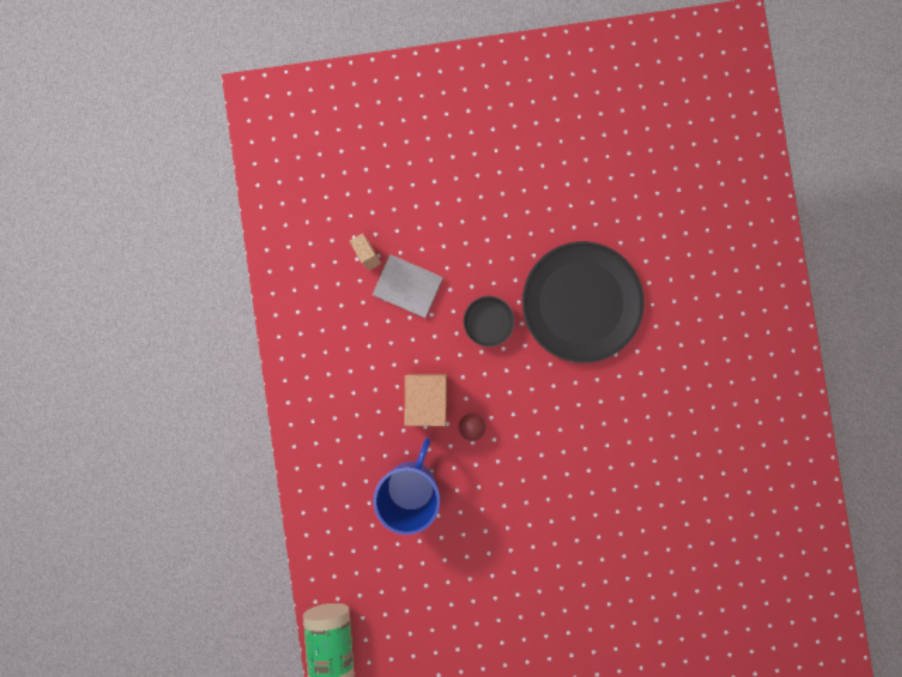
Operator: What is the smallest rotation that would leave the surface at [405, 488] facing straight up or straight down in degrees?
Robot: 0
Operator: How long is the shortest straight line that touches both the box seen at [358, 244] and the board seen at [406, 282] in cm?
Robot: 0.9
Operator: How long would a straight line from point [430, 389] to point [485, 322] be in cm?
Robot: 15.3
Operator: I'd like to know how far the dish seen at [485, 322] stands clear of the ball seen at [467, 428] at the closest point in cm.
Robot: 10.5
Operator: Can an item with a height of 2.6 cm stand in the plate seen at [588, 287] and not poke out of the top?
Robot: nope
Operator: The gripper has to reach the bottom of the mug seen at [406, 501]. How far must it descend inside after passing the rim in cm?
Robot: 10.5
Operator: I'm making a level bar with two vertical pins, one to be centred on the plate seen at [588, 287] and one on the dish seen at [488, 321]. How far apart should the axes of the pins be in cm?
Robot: 15.2
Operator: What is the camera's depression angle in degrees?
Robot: 88
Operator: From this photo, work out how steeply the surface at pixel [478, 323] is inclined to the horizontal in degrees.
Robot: 0
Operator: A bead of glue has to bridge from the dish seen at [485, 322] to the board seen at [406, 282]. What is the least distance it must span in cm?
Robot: 5.4
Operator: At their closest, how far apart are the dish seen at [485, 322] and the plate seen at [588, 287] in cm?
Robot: 1.7
